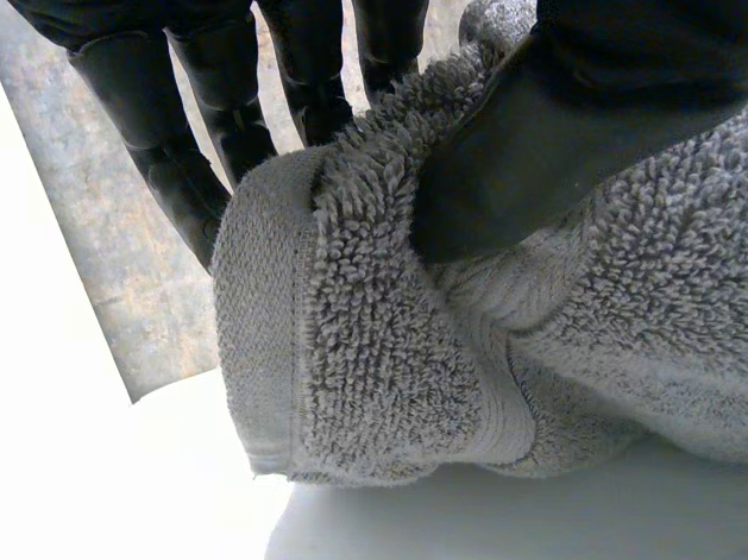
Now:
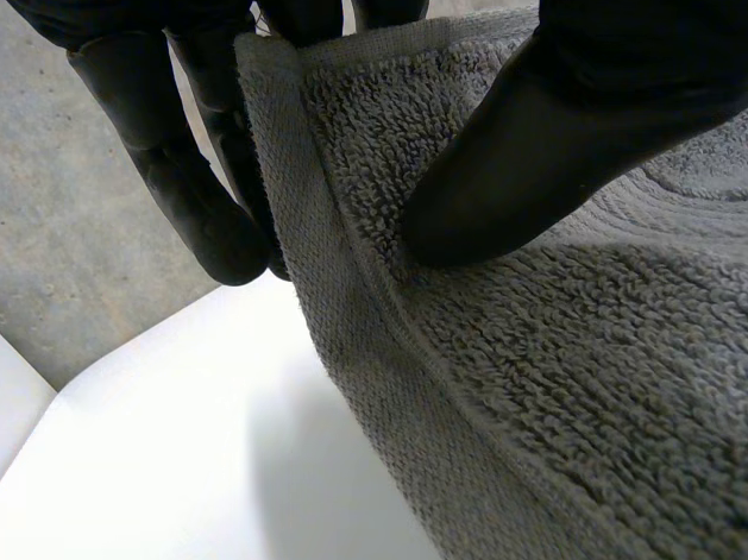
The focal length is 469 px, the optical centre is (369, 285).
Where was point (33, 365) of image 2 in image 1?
[121, 380]
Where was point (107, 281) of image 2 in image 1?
[189, 331]
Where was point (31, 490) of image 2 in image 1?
[123, 455]
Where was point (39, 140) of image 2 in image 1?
[176, 232]
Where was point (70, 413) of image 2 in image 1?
[146, 416]
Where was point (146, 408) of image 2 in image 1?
[204, 421]
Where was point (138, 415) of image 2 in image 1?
[198, 424]
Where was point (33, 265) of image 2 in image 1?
[145, 310]
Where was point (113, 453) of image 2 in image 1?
[180, 443]
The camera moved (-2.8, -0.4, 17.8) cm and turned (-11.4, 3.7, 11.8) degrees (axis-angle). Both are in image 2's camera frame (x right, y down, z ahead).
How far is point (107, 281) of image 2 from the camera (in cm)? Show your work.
In image 1: (189, 331)
Lens distortion: small
Without the rotation = (189, 331) rotated by (11.4, -3.7, -11.8) degrees = (159, 278)
Parallax in x = 159 - 107 = 52 px
Pixels from centre = 159 - 369 = -210 px
Depth = (focal length * move right - pixels from centre * move ahead) / parallax = (469 * (-2.8) - (-210) * 17.8) / 52 = (-1313.2 - (-3738)) / 52 = 2424.8 / 52 = 46.6 cm
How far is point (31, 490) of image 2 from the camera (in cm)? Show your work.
In image 1: (123, 455)
Lens distortion: small
Without the rotation = (123, 455) rotated by (11.4, -3.7, -11.8) degrees = (130, 407)
Parallax in x = 130 - 31 = 99 px
Pixels from centre = 130 - 369 = -239 px
Depth = (focal length * move right - pixels from centre * move ahead) / parallax = (469 * (-2.8) - (-239) * 17.8) / 99 = (-1313.2 - (-4254.2)) / 99 = 2941 / 99 = 29.7 cm
